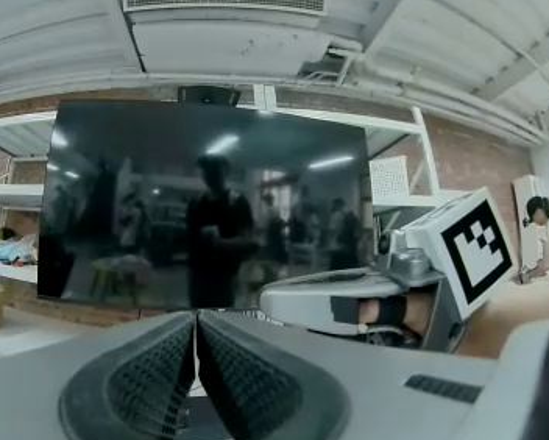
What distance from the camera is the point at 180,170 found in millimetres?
706

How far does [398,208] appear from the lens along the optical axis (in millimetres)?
1626

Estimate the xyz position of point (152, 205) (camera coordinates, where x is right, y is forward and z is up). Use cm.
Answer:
(-37.7, 66.3, 4.4)

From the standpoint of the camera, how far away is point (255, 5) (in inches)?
44.49

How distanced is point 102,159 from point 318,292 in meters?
0.762

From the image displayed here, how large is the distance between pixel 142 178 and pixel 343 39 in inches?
75.20

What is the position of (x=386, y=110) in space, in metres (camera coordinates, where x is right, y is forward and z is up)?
(1.170, 2.283, 1.060)

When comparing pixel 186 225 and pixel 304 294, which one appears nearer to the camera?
pixel 304 294

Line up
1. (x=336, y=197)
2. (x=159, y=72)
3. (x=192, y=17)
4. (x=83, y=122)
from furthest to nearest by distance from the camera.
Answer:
(x=159, y=72)
(x=192, y=17)
(x=336, y=197)
(x=83, y=122)

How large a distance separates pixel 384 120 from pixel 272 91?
0.670 m

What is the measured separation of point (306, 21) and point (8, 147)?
238.6cm

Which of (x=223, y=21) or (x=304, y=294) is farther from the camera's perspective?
(x=223, y=21)

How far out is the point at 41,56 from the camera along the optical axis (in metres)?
1.149

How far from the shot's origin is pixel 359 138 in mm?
1020

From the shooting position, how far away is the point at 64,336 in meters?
0.962

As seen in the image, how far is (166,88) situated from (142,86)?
20.6cm

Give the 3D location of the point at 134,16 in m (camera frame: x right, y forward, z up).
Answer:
(-0.794, 1.019, 1.340)

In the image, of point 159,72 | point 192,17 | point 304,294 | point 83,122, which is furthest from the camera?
point 159,72

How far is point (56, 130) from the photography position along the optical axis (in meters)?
0.530

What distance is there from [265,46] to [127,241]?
160.3cm

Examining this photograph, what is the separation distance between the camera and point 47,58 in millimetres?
1202

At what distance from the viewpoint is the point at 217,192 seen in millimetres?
751

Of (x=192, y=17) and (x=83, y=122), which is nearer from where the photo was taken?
(x=83, y=122)
